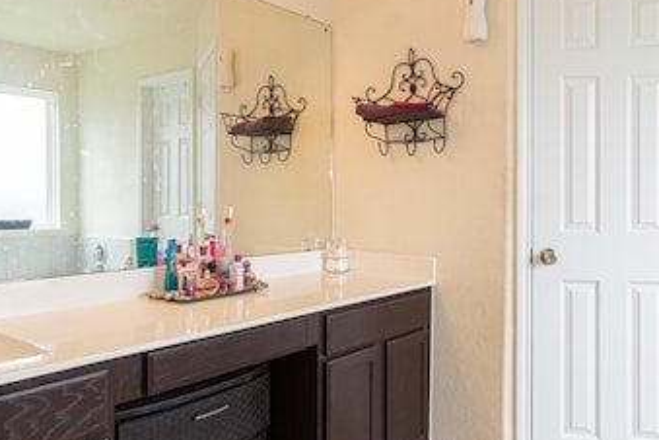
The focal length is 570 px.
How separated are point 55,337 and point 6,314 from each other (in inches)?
12.7

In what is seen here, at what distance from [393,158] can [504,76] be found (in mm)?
609

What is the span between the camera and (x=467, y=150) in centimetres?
231

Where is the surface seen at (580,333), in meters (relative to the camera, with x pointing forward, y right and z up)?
(2.17, 0.99, -0.45)

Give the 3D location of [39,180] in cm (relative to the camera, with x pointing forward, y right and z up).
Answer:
(186, -87, 13)

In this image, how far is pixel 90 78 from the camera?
6.36ft

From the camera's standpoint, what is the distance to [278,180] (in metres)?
2.54

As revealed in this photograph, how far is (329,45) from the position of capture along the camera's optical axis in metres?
2.76

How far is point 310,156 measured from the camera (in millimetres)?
2679

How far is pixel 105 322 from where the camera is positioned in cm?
169

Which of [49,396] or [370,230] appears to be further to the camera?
[370,230]

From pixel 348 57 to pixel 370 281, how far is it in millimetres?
1078

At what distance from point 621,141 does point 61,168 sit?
6.44 ft

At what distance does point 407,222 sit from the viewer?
2.51 meters

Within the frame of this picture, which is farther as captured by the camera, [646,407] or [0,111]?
[646,407]

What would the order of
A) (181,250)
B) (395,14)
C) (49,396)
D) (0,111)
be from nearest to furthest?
(49,396), (0,111), (181,250), (395,14)

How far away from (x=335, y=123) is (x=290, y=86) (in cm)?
30

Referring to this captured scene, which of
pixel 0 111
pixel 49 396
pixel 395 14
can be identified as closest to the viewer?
pixel 49 396

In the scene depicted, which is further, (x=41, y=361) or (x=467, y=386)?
(x=467, y=386)

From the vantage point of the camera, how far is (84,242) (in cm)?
194

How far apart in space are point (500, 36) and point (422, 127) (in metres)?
0.49

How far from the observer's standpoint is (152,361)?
1.49 meters

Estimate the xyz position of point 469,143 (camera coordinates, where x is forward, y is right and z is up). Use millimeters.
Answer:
(2306, 585, 319)
